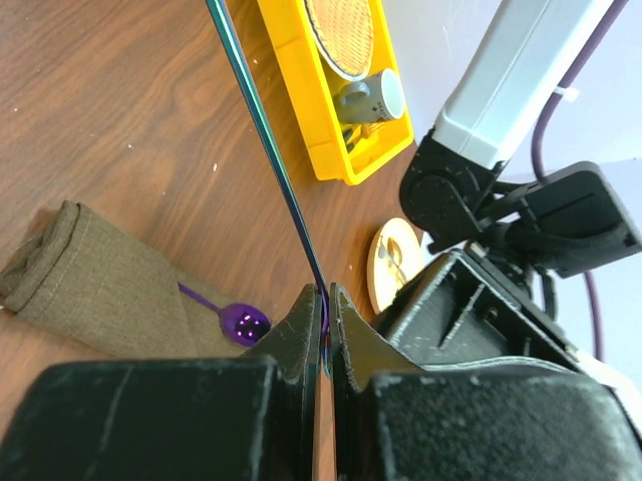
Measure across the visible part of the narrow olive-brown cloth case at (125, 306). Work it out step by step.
True size: about 8.2 cm
Endpoints: (98, 349), (159, 253)
Apparent size = sqrt((159 - 98)^2 + (349 - 253)^2) = 114 px
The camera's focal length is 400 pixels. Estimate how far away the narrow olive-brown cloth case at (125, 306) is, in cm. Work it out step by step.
Distance from the camera = focal length * true size / apparent size = 400 * 8.2 / 114 = 28.8 cm
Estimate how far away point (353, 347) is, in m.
0.089
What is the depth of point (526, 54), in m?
0.236
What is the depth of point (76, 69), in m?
0.297
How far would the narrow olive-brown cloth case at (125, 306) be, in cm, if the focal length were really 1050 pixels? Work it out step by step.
Distance from the camera = focal length * true size / apparent size = 1050 * 8.2 / 114 = 75.5 cm
